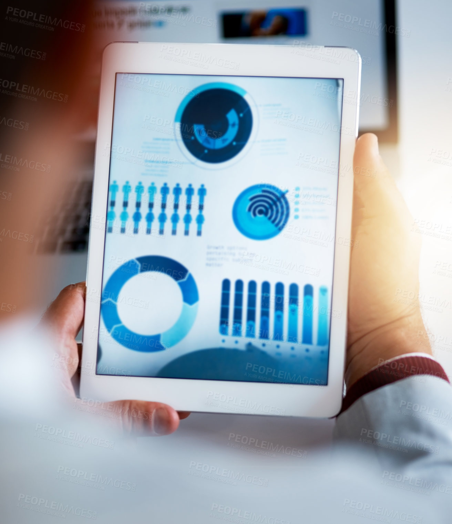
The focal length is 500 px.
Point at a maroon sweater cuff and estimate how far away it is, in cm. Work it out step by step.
Pixel: (391, 376)
Edges: (343, 397), (435, 361)
Size in the image = √((435 − 343)² + (397 − 361)²) = 99 px
Physical size ≈ 6.4 cm
Distance = focal length × physical size / size in the image = 500 × 6.4 / 99 = 32.3 cm
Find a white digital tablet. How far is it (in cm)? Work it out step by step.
Pixel: (222, 228)
Edges: (209, 409), (235, 45)
Size in the image = √((235 − 209)² + (409 − 45)²) = 365 px
Physical size ≈ 23.7 cm
Distance = focal length × physical size / size in the image = 500 × 23.7 / 365 = 32.5 cm
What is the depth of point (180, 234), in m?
0.328
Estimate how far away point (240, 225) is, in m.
0.326
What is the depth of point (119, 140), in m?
0.329
